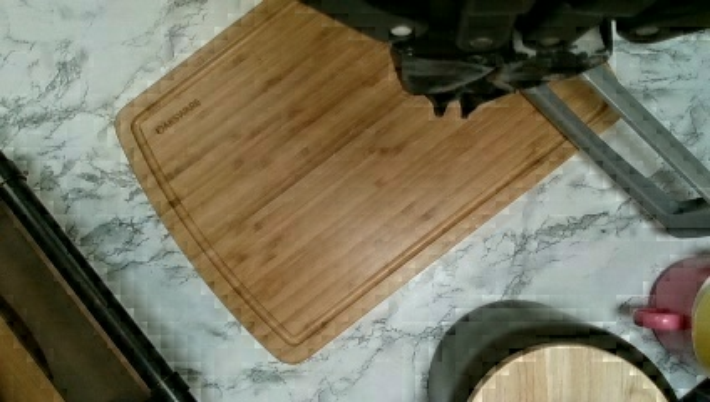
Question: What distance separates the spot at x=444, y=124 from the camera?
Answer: 47.9 cm

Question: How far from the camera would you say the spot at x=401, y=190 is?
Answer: 47.7 cm

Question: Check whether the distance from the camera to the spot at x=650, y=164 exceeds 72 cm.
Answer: no

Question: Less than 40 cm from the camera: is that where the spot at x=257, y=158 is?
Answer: no

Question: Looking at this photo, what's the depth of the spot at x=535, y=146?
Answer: 47.3 cm

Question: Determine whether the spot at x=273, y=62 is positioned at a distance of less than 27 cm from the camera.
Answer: no

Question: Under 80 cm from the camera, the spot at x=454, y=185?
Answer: yes

